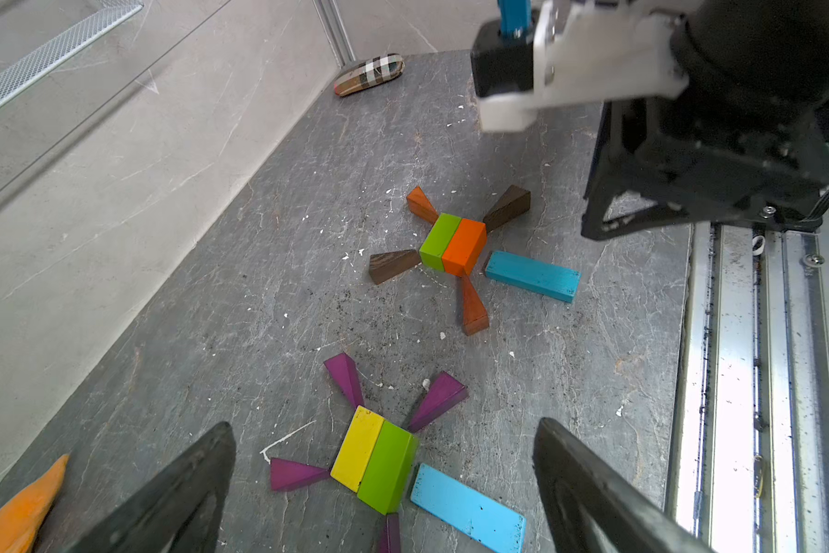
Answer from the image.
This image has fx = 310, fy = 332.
Q: What is the forward (approach-axis) distance from the jaw tips to the yellow brick @ x=358, y=450? Round it. Say it as you would aloud.
A: twelve centimetres
Q: Please find the distance between the light-blue bar @ x=469, y=510 and the gripper's fingertips. Round it. Say it as you would aloud.
A: twenty-one centimetres
Q: How far does the hand need to go straight ahead to be even with the green brick @ x=388, y=473? Round it. Say it as you would aloud.
A: ten centimetres
